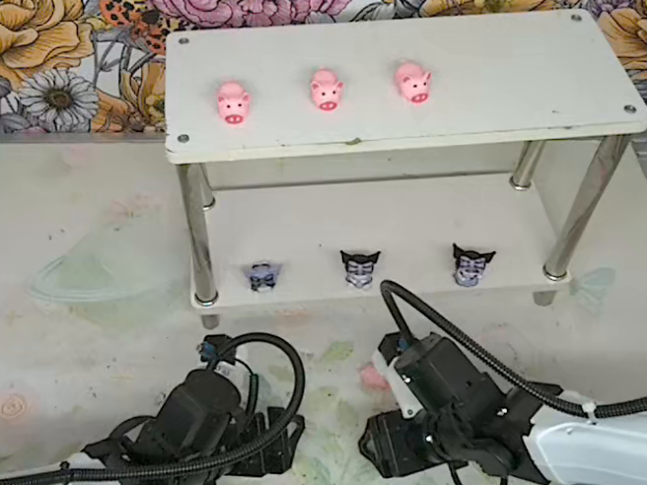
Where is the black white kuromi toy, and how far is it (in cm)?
(359, 267), 93.8 cm
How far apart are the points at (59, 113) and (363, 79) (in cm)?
62.8
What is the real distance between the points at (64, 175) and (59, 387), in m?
0.37
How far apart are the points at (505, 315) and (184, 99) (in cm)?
53.7
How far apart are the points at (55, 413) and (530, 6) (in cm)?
85.9
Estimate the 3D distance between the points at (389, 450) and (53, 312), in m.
0.49
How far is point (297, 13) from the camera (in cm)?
108.9
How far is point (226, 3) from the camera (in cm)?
107.1
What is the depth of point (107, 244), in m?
1.10
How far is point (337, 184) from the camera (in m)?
1.11
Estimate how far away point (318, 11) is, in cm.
108.9
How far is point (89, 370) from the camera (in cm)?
96.7
